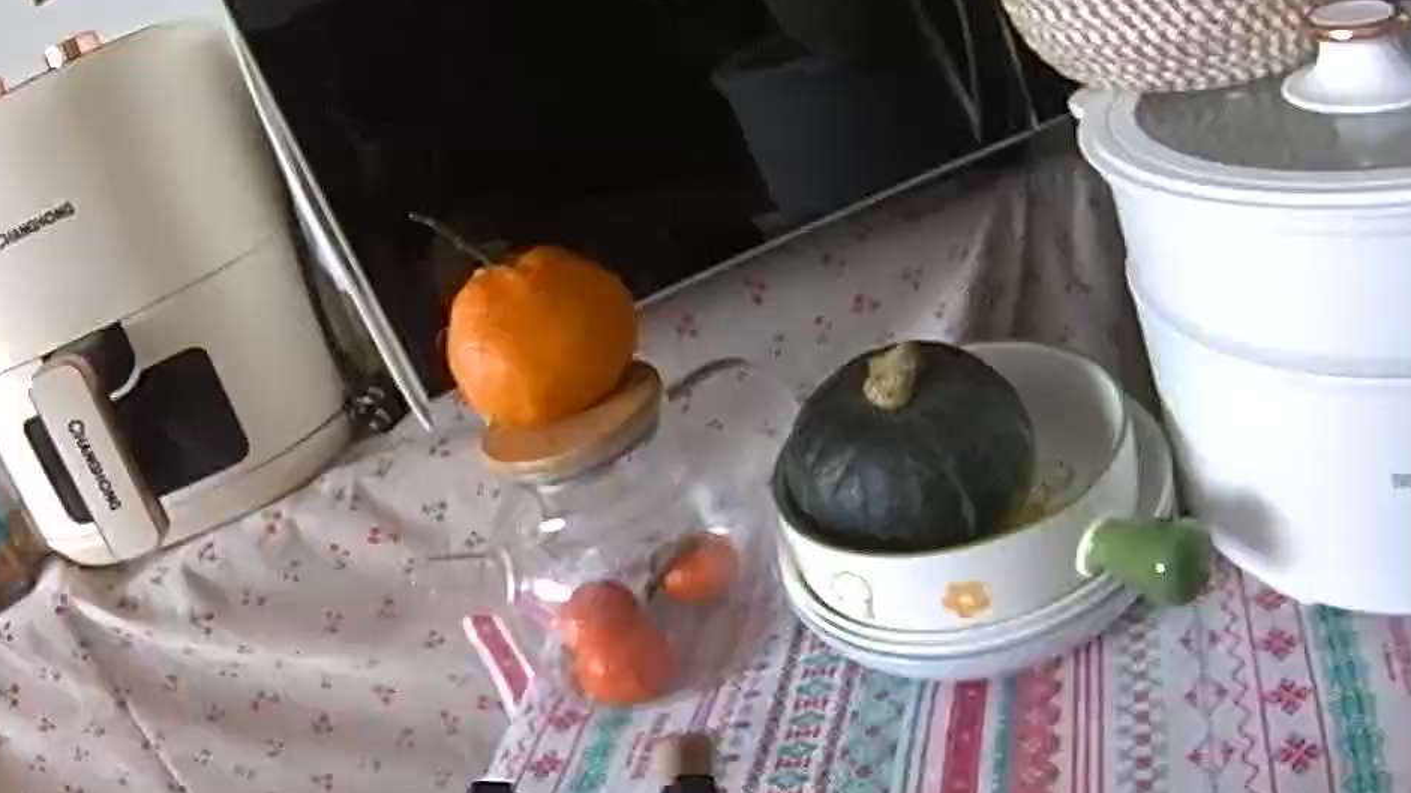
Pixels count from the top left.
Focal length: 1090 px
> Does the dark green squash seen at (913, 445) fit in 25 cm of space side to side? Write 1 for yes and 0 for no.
1
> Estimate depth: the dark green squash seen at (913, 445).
40.4 cm.
